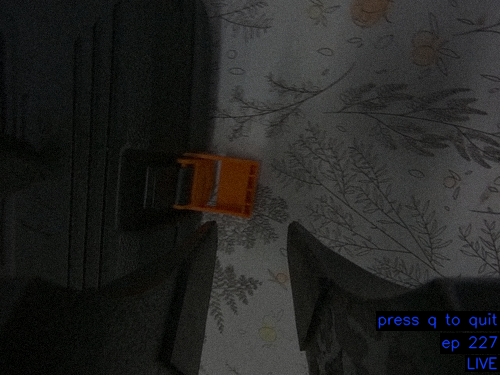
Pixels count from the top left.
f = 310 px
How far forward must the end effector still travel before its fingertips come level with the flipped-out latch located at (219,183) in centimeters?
Around 4.9 cm.
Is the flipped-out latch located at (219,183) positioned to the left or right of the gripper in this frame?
Left.
